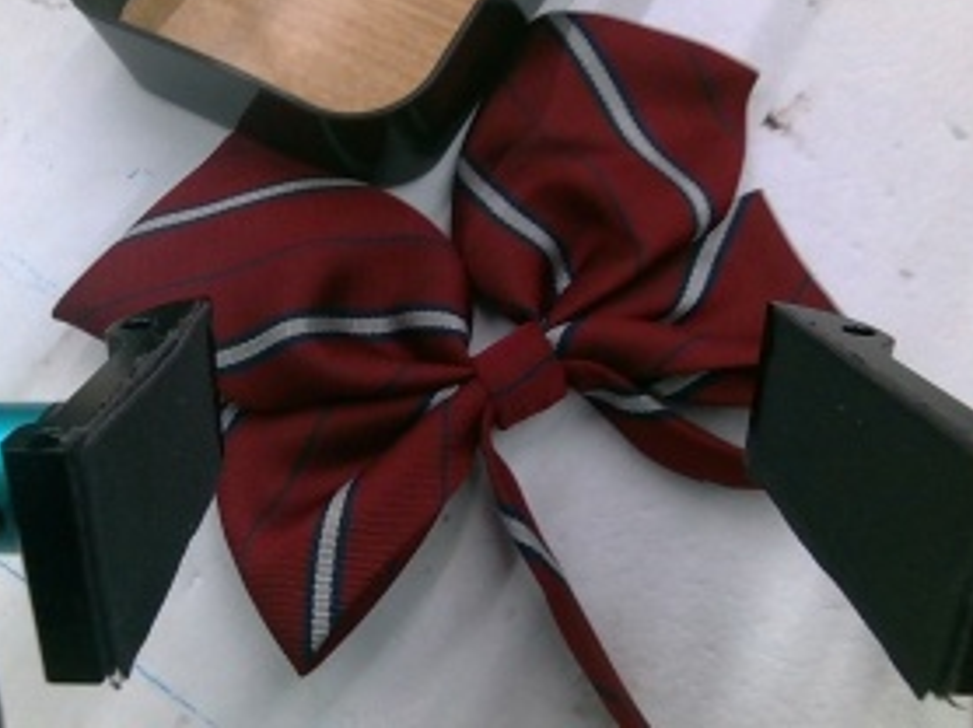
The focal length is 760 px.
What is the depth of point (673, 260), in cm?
15.7
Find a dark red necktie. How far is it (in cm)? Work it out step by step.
Pixel: (607, 246)
Endpoints: (238, 563), (764, 209)
Apparent size = sqrt((764 - 238)^2 + (563 - 209)^2) = 634 px
True size: about 13.0 cm
Depth = focal length * true size / apparent size = 760 * 13.0 / 634 = 15.6 cm
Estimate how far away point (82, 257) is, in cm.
18.6
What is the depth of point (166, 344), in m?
0.087
